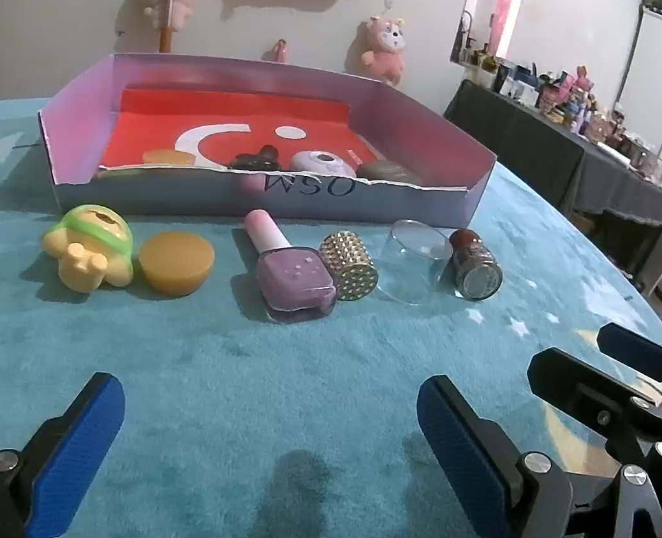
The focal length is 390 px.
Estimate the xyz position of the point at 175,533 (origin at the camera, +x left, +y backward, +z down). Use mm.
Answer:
(45, -96, 84)

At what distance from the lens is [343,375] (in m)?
0.170

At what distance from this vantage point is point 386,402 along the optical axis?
0.537ft

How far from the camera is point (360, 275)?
0.202m

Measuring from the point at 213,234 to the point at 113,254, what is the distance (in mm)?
74

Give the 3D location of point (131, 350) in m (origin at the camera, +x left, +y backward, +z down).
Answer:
(0.082, -0.147, 0.034)

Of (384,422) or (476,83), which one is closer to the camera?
(384,422)

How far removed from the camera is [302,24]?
1154 millimetres

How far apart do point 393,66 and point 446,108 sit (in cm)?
39.4

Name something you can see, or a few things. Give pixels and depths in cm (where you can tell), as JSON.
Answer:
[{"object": "orange cap", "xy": [176, 264], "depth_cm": 17.4}, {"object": "clear glass cup", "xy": [414, 262]}, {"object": "purple nail polish bottle", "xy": [291, 278], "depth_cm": 18.5}, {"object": "yellow-green toy", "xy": [90, 250], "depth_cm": 15.1}, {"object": "shallow purple box", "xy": [476, 186], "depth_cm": 29.0}, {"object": "studded gold cylinder", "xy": [349, 267], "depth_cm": 19.9}]

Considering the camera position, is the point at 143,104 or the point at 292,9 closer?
the point at 143,104

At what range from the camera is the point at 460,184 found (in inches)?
12.82

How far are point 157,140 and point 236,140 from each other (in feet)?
0.248

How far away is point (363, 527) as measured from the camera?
0.116 meters

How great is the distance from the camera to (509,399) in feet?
0.596

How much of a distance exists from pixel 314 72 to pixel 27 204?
329 mm

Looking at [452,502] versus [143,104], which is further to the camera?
[143,104]

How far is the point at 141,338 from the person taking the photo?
15.3 centimetres
